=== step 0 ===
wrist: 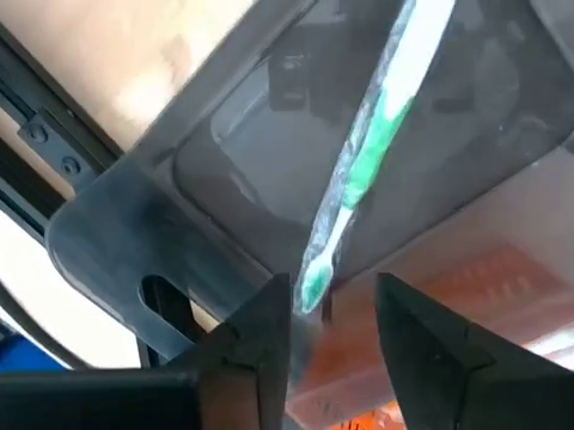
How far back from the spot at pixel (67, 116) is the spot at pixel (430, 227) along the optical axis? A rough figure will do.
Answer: 3 cm.
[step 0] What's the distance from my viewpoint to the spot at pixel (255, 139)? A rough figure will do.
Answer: 19 cm.
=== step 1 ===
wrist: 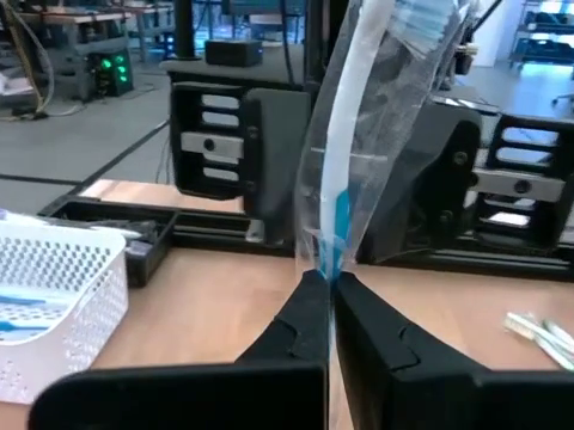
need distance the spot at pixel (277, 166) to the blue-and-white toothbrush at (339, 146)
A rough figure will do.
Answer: 6 cm.
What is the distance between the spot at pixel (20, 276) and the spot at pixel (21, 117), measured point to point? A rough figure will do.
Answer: 386 cm.
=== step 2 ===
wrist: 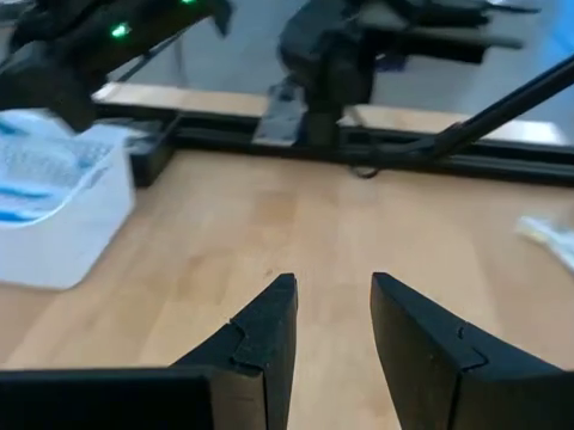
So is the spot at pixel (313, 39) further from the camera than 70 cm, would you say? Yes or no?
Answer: No.
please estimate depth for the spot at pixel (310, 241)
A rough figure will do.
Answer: 38 cm.
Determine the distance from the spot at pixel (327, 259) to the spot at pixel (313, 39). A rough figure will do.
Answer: 23 cm.
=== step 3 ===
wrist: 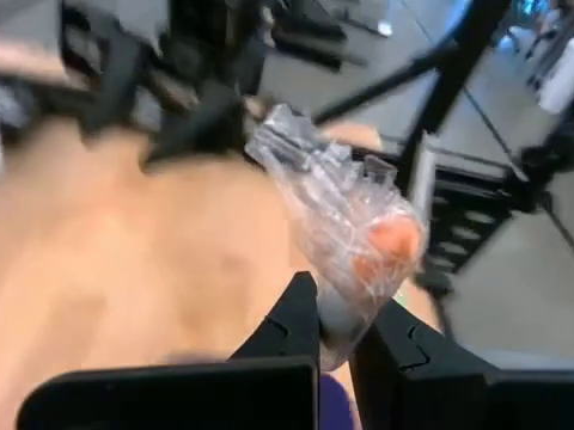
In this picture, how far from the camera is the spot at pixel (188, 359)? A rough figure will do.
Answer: 36 cm.
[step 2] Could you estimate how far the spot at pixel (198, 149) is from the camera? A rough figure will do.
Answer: 50 cm.
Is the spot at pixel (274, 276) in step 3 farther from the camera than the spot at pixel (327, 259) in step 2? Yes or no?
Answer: Yes.
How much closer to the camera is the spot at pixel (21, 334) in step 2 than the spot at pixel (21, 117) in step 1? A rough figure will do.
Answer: 321 cm.
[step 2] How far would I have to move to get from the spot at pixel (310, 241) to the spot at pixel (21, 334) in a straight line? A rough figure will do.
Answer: 25 cm.
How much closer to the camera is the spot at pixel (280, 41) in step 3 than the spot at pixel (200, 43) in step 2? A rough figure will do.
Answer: 229 cm.
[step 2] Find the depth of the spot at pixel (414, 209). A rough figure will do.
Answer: 42 cm.
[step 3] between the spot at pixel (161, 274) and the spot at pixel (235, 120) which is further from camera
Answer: The spot at pixel (161, 274).
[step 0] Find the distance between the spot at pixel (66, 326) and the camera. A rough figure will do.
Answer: 27 cm.
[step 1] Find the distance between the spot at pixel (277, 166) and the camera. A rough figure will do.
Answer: 16 cm.
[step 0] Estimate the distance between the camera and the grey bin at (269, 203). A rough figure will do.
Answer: 21 cm.
